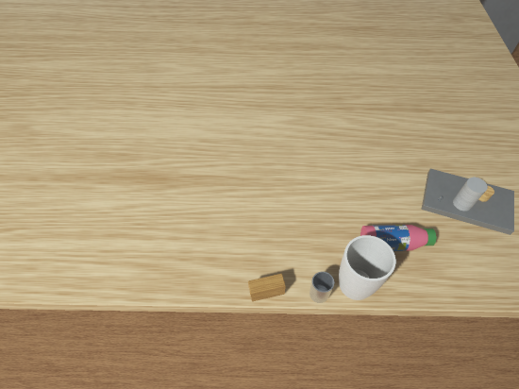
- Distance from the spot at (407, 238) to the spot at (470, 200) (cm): 14.6
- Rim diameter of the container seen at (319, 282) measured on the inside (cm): 3.0
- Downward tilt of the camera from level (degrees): 53
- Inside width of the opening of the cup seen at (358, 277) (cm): 6.5
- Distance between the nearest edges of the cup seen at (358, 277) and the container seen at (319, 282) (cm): 1.2
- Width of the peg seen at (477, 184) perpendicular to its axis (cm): 3.4
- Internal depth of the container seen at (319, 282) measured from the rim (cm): 4.5
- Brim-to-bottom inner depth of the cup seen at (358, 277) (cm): 9.3
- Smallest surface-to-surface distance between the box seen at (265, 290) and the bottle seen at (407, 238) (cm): 14.9
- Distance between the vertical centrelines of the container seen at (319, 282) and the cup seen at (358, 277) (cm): 6.4
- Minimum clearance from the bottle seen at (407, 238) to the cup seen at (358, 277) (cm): 2.2
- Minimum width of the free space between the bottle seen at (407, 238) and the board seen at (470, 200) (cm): 5.7
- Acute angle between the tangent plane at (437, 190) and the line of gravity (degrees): 90
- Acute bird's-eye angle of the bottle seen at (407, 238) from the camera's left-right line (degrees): 0
